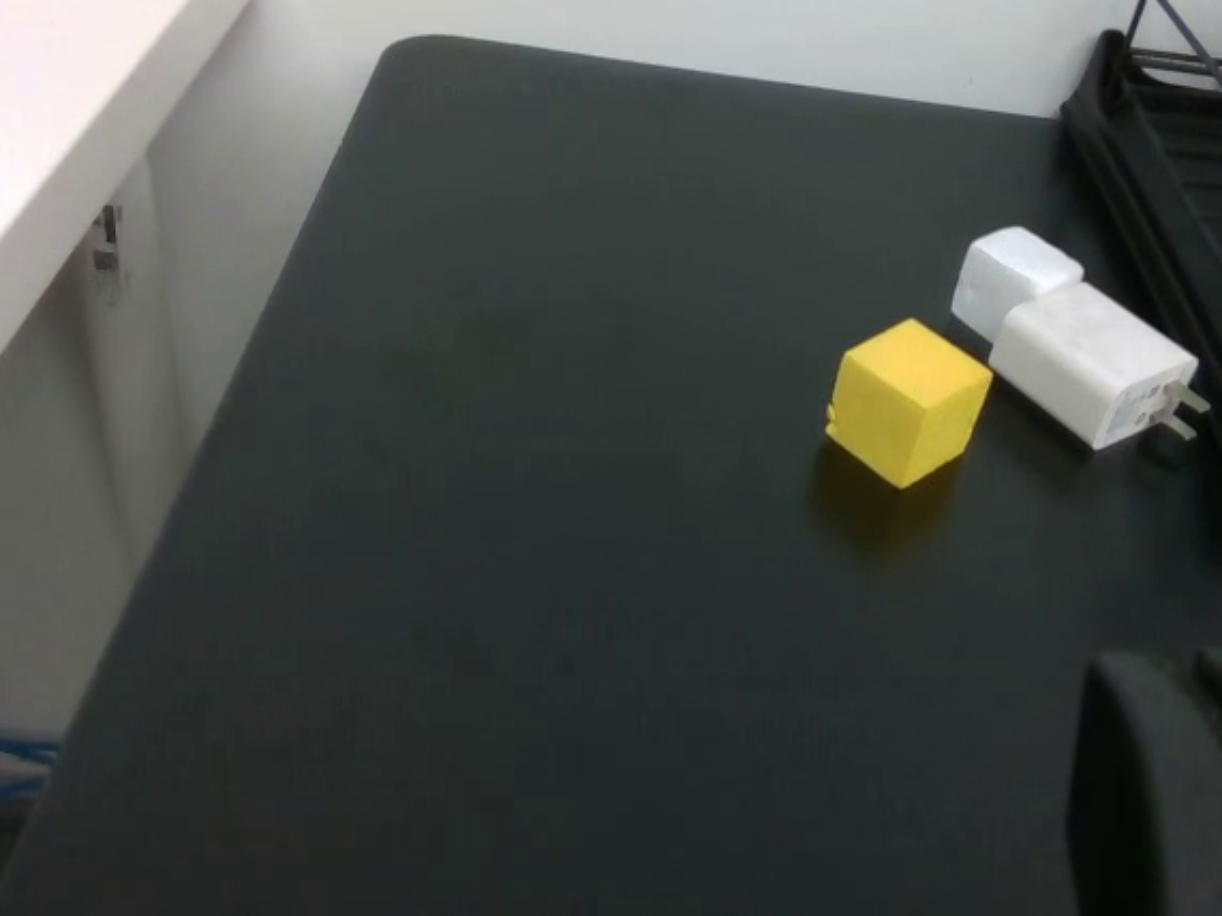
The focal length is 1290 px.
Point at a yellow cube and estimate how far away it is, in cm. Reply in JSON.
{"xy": [910, 392], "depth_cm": 42.2}
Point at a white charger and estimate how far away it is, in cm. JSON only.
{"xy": [1073, 349], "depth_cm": 46.5}
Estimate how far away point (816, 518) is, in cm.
41.9
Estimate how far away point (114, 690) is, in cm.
33.4
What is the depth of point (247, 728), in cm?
33.0
